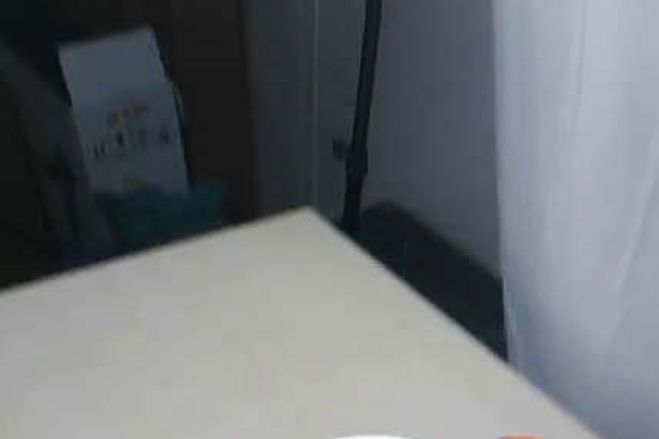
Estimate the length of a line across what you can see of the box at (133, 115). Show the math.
Real size: about 21.4 cm
Edge pixels: (76, 129), (180, 105)
Size in pixels = sqrt((180 - 76)^2 + (129 - 105)^2) = 107 px
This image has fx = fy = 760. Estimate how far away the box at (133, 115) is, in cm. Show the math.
Distance from the camera = focal length * real size / size in pixels = 760 * 21.4 / 107 = 152.0 cm
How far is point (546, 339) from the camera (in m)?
0.789
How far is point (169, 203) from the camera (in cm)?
141.7
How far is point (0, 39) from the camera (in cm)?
162.4
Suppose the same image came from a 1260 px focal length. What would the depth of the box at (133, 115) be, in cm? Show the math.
Distance from the camera = focal length * real size / size in pixels = 1260 * 21.4 / 107 = 252.0 cm
